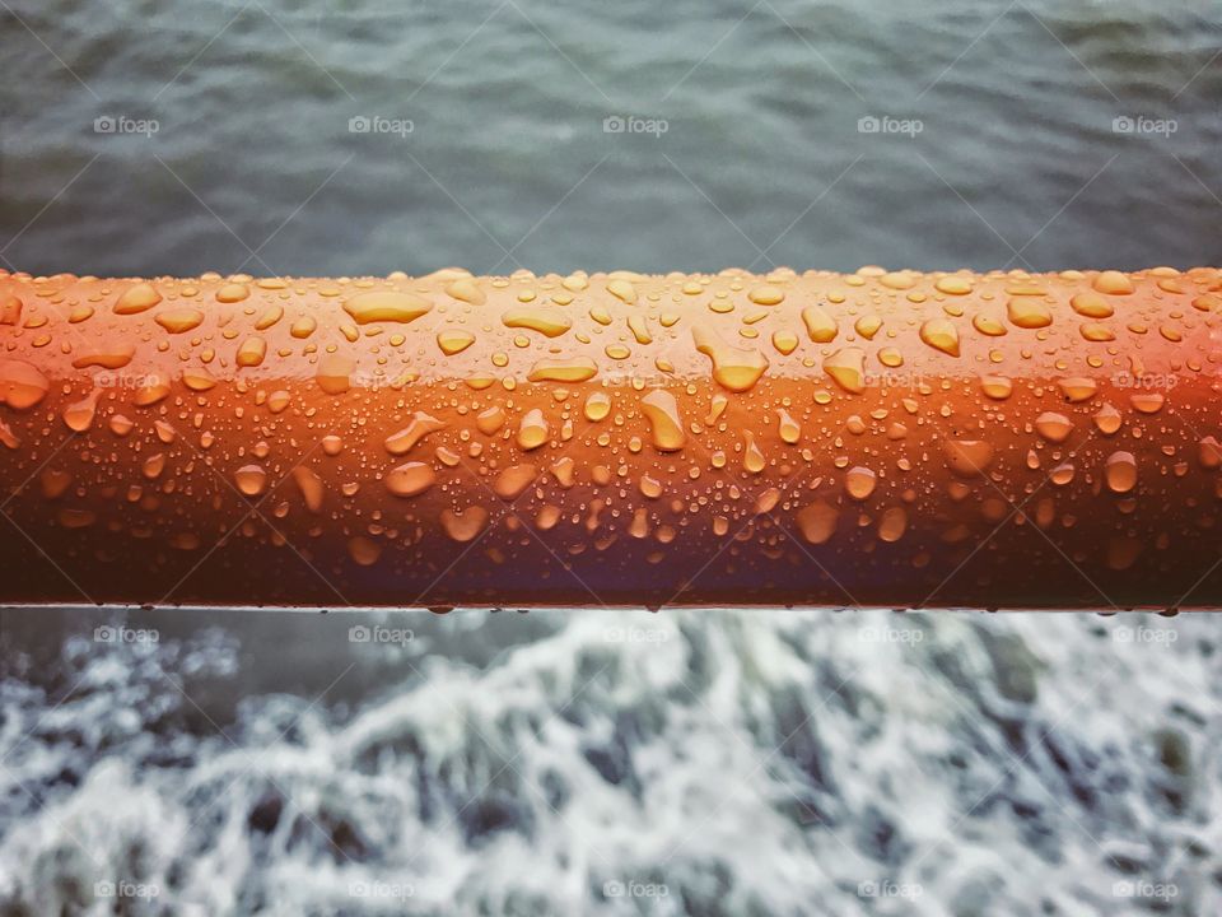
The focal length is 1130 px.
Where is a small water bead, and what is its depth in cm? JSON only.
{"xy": [386, 307], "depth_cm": 16.7}
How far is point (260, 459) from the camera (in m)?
0.156
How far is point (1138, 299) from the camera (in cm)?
16.5
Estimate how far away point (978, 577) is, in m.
0.164
